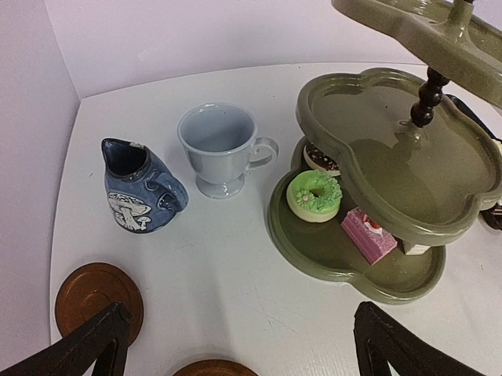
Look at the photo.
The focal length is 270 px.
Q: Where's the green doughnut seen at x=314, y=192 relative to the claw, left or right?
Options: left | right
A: right
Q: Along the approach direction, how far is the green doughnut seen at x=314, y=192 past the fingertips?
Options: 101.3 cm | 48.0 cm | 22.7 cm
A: 22.7 cm
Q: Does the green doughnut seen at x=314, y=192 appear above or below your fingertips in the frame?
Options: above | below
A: above
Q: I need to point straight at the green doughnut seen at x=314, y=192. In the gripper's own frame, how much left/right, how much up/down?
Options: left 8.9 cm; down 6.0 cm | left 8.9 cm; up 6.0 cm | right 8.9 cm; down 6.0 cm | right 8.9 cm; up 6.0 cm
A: right 8.9 cm; down 6.0 cm
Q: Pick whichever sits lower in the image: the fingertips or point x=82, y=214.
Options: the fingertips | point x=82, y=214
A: the fingertips
